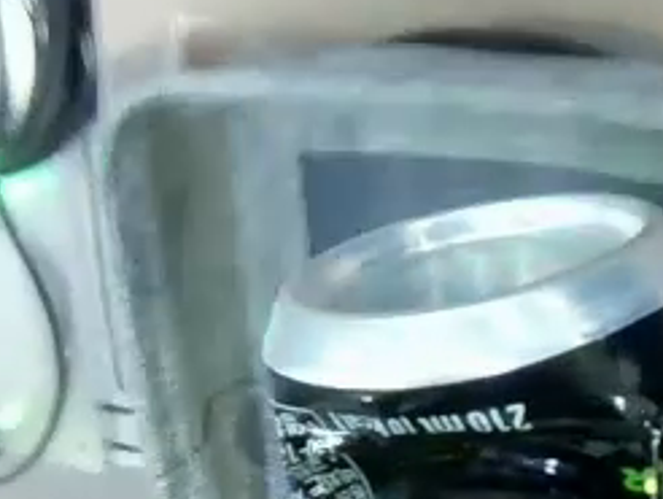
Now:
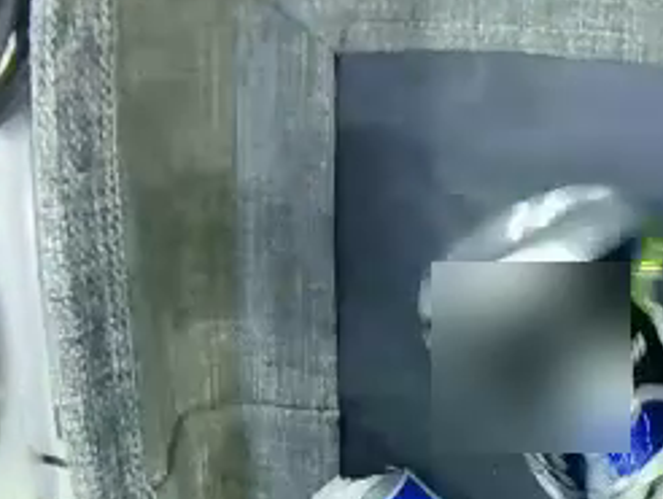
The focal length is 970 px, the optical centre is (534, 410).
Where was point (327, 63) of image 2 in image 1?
[295, 160]
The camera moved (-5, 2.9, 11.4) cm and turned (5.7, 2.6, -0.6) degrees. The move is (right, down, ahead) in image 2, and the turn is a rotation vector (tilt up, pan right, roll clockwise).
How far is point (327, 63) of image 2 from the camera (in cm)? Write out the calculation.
Match in image 1: (295, 160)
Lens distortion: too large to triangulate
Depth by eye ≈ 22.9 cm
